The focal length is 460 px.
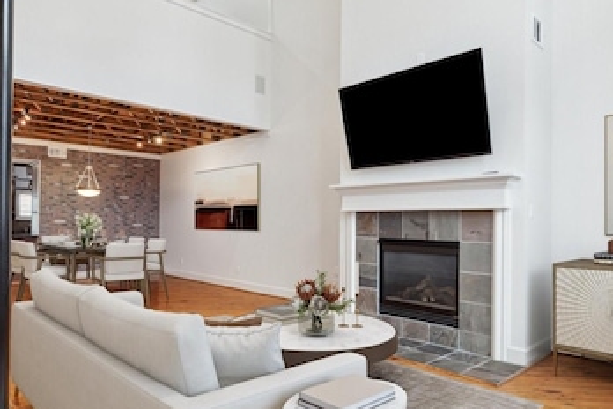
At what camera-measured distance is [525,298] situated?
3727 millimetres

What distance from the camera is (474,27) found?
403cm

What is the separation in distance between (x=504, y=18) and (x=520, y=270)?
6.62ft

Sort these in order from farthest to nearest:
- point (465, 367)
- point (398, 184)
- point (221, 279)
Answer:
point (221, 279) → point (398, 184) → point (465, 367)

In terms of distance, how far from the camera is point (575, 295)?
11.3ft

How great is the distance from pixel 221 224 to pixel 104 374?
6.33 metres

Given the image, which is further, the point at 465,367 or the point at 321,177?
the point at 321,177

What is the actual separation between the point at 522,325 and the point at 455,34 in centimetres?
248

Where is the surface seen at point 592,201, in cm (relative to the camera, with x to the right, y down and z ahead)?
(234, -1, 395)

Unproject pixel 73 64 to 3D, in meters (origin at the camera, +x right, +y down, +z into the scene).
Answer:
(-2.46, -1.46, 4.79)

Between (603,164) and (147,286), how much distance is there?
5223 millimetres

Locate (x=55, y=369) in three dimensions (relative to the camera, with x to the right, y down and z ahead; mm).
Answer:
(-1172, 768, 2073)

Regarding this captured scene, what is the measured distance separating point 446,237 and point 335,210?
6.90 ft

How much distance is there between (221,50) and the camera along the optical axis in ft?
20.4

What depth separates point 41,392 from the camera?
2259 mm

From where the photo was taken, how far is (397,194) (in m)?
4.40

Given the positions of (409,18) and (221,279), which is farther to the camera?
(221,279)

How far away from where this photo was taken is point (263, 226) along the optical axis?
7028 mm

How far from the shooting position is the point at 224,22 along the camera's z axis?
246 inches

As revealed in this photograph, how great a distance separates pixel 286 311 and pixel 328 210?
4.73 ft

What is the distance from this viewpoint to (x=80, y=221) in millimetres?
6290

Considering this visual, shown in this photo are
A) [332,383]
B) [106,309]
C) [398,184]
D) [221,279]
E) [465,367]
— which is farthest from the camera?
[221,279]

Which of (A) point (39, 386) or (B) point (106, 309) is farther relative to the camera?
(A) point (39, 386)
